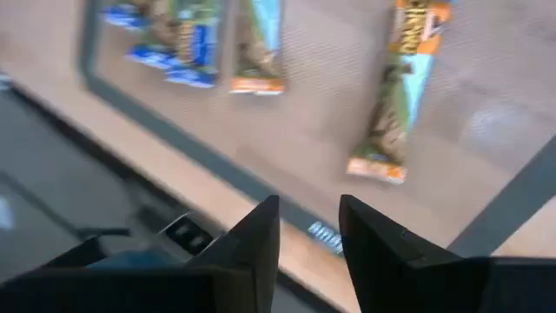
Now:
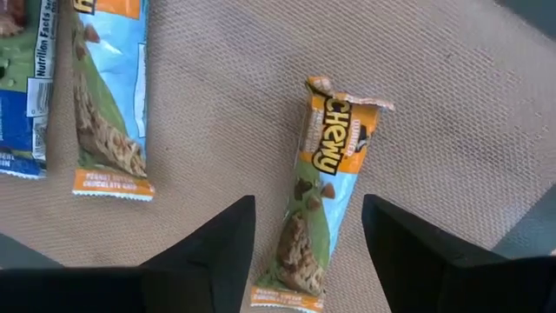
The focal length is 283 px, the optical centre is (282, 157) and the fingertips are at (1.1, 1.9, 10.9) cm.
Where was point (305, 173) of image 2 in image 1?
[390, 59]
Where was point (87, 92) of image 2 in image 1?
[245, 18]
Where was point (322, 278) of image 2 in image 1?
[404, 143]
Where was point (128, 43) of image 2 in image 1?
out of view
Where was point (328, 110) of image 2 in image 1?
[408, 8]
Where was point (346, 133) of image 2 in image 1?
[423, 23]
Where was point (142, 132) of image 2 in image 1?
[276, 46]
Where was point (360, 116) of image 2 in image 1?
[434, 9]
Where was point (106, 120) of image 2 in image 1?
[256, 36]
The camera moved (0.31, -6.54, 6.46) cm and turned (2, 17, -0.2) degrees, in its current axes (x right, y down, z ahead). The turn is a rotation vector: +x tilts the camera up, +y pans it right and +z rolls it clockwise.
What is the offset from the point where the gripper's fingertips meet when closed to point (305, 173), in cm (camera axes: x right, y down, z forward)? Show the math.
Same point in image 1: (390, 59)
Lens distortion: small
Corrected for the turn = (390, 59) rotated by (-2, -17, 0.2) degrees = (301, 76)
Disparity in y = 76 − 173 = -97 px
Pixels from centre = 76 − 157 = -81 px
Depth = (focal length × move down − pixels from centre × move ahead) / disparity = (283 × (-6.54) − (-81) × 6.46) / (-97) = (-1850.82 − (-523.26)) / (-97) = -1327.56 / (-97) = 13.7 cm
Right of the camera = (x − centre x) × depth / focal length = (305 − 282) × 13.7 / 283 = 1.1 cm
Down from the camera = (y − centre y) × depth / focal length = (173 − 157) × 13.7 / 283 = 0.8 cm
From the fingertips = (right, down, depth) − fingertips = (1.1, 0.8, 13.7) − (1.1, 1.9, 10.9) = (0.0, -1.1, 2.8) cm
Between the fingers? no
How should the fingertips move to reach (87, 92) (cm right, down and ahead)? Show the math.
Same point in image 1: (245, 18)
Lens distortion: small
Corrected for the turn = (245, 18) rotated by (-2, -17, 0.2) degrees = (155, 18)
Disparity in y = 18 − 92 = -74 px
Pixels from centre = 18 − 157 = -139 px
Depth = (focal length × move down − pixels from centre × move ahead) / disparity = (283 × (-6.54) − (-139) × 6.46) / (-74) = (-1850.82 − (-897.94)) / (-74) = -952.88 / (-74) = 12.9 cm
Right of the camera = (x − centre x) × depth / focal length = (87 − 282) × 12.9 / 283 = -8.9 cm
Down from the camera = (y − centre y) × depth / focal length = (92 − 157) × 12.9 / 283 = -3.0 cm
From the fingertips = (right, down, depth) − fingertips = (-8.9, -3.0, 12.9) − (1.1, 1.9, 10.9) = (-10.0, -4.9, 2.0) cm
Between the fingers? no
